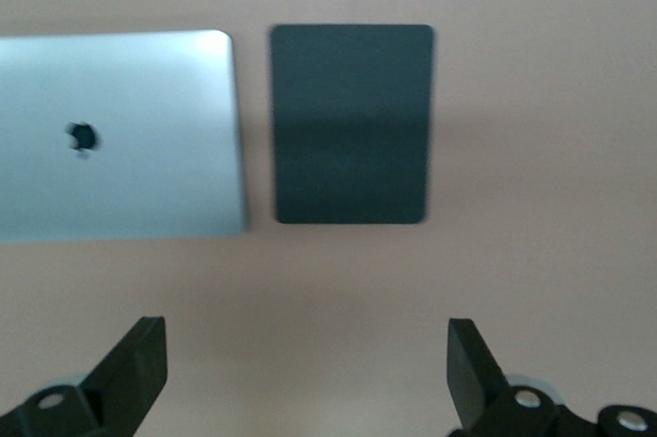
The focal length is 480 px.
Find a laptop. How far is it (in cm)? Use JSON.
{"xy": [78, 137], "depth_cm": 48.4}
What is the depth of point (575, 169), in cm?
50.3
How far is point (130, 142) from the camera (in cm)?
48.6
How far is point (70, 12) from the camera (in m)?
0.460
